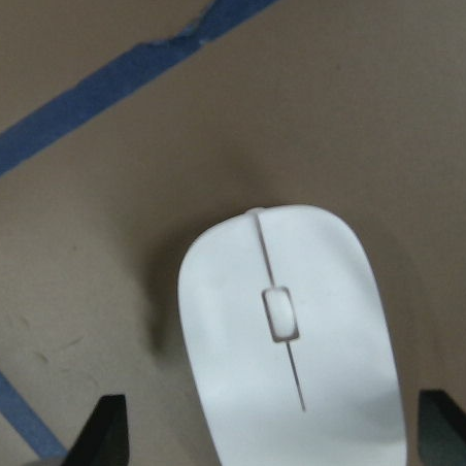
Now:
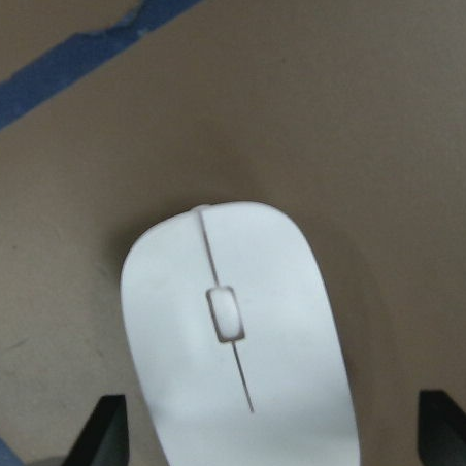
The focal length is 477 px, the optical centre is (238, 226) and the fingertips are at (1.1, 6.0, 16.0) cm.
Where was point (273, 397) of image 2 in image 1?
[325, 397]
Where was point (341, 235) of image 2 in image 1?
[391, 238]
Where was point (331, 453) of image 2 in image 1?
[378, 451]
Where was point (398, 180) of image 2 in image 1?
[447, 184]
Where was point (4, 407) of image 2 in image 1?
[58, 403]
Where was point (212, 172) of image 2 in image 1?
[266, 177]
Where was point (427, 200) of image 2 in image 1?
out of view
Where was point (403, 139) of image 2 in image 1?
[454, 144]
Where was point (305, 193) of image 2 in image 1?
[356, 196]
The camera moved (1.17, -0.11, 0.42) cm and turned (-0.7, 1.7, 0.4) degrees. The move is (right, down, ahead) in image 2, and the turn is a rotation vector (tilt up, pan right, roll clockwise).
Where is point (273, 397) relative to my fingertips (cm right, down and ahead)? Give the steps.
In image 1: (325, 397)
Lens distortion: small
With the camera's turn undone = (325, 397) rotated by (0.7, -1.7, -0.4) degrees = (311, 389)
Shift in x = 311 − 273 = 38 px
Pixels from centre = 311 − 238 = 73 px
Depth = (focal length × move right − pixels from centre × move ahead) / shift = (477 × 1.17 − 73 × 0.42) / 38 = (558.09 − 30.66) / 38 = 527.43 / 38 = 13.9 cm
Right of the camera = (x − centre x) × depth / focal length = (273 − 238) × 13.9 / 477 = 1.0 cm
Down from the camera = (y − centre y) × depth / focal length = (397 − 226) × 13.9 / 477 = 5.0 cm
From the fingertips = (right, down, depth) − fingertips = (1.0, 5.0, 13.9) − (1.1, 6.0, 16.0) = (-0.1, -1.0, -2.1) cm
Is that point where the fingertips would close? maybe
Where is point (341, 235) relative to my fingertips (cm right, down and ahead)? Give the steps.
In image 1: (391, 238)
Lens distortion: small
With the camera's turn undone = (391, 238) rotated by (0.7, -1.7, -0.4) degrees = (376, 231)
Shift in x = 376 − 341 = 35 px
Pixels from centre = 376 − 238 = 138 px
Depth = (focal length × move right − pixels from centre × move ahead) / shift = (477 × 1.17 − 138 × 0.42) / 35 = (558.09 − 57.96) / 35 = 500.13 / 35 = 14.3 cm
Right of the camera = (x − centre x) × depth / focal length = (341 − 238) × 14.3 / 477 = 3.1 cm
Down from the camera = (y − centre y) × depth / focal length = (235 − 226) × 14.3 / 477 = 0.3 cm
From the fingertips = (right, down, depth) − fingertips = (3.1, 0.3, 14.3) − (1.1, 6.0, 16.0) = (2.0, -5.7, -1.7) cm
Is that point where the fingertips would close? no
